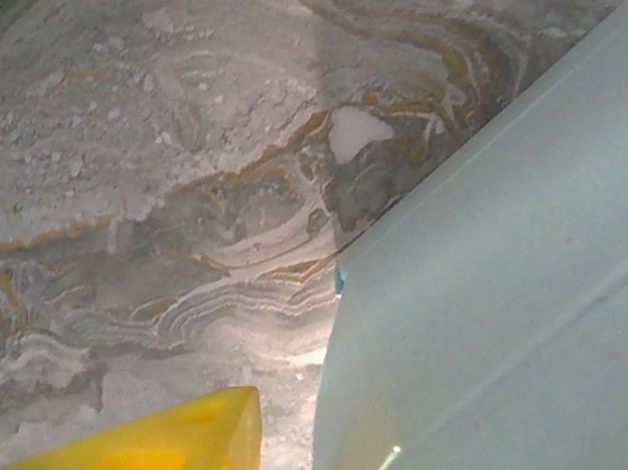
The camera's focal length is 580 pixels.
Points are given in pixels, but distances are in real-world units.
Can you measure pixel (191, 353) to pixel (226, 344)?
approximately 13 millimeters
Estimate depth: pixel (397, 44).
approximately 192 millimeters
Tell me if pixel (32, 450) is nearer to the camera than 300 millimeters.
yes
